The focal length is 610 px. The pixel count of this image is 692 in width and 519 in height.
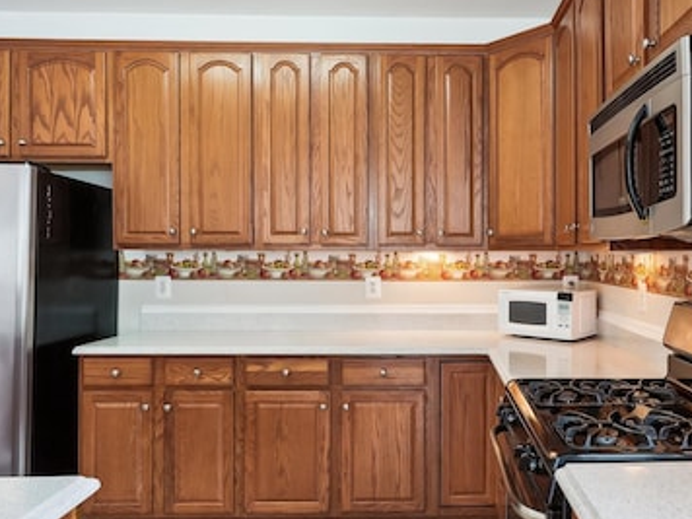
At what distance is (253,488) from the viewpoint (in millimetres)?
2850

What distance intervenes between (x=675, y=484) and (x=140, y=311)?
2.98m

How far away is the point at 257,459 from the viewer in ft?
9.37

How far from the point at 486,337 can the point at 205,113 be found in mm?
1800

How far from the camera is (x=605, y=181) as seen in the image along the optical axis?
72.0 inches

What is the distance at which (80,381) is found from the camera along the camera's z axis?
9.74ft

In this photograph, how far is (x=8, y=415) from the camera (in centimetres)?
273

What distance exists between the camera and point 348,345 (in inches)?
112

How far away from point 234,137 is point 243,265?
701 millimetres

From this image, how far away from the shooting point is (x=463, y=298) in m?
3.26

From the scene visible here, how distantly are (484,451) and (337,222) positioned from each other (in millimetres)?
1311

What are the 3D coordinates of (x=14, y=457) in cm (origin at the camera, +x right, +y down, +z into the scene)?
(-132, 81, 273)

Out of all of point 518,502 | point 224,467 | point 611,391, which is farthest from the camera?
point 224,467

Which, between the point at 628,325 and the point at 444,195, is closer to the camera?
the point at 628,325

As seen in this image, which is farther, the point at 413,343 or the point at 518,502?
the point at 413,343

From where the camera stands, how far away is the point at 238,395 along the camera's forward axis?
2.87 metres

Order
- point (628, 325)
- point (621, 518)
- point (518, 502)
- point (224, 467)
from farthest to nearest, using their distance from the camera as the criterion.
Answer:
point (224, 467), point (628, 325), point (518, 502), point (621, 518)

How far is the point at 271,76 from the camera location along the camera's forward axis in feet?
10.3

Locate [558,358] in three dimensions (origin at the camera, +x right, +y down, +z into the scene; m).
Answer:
(0.85, 0.40, 2.33)

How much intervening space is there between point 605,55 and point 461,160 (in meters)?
1.11

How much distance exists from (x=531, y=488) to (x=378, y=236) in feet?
6.18

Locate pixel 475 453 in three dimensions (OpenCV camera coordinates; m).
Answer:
(0.59, 0.89, 2.70)

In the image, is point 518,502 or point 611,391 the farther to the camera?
point 611,391
